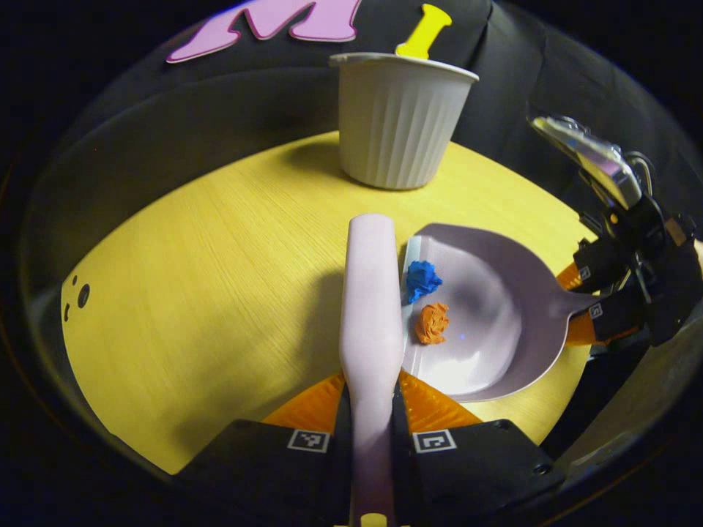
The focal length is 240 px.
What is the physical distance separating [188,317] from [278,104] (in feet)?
1.385

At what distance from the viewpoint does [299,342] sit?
0.689 ft

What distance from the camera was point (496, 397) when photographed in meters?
0.131

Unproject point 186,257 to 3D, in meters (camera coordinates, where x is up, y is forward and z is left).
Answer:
(0.011, 0.262, 0.226)

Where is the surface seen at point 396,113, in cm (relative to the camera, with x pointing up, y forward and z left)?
(20.8, 22.6, -4.9)

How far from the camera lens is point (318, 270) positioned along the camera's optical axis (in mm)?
262

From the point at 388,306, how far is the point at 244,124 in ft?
1.419

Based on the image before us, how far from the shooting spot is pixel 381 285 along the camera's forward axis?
0.424 ft

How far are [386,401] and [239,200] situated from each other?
365 millimetres

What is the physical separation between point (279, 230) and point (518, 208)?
1.418ft

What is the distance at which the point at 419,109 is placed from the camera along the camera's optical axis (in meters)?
0.217

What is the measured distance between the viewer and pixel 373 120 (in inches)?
9.58

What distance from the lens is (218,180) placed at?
14.49 inches

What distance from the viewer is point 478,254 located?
0.240m

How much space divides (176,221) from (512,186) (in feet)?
2.219

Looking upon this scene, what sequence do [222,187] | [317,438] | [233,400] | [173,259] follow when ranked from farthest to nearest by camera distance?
[222,187]
[173,259]
[233,400]
[317,438]

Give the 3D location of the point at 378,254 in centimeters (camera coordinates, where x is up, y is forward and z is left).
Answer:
(0.6, 14.2, -1.6)

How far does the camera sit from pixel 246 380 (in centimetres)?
18.2

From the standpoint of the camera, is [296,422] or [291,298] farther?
[291,298]

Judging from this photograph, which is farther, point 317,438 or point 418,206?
point 418,206

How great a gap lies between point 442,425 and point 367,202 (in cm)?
32.5

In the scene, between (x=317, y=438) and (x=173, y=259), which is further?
(x=173, y=259)

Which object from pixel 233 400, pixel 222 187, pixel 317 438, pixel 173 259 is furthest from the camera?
pixel 222 187
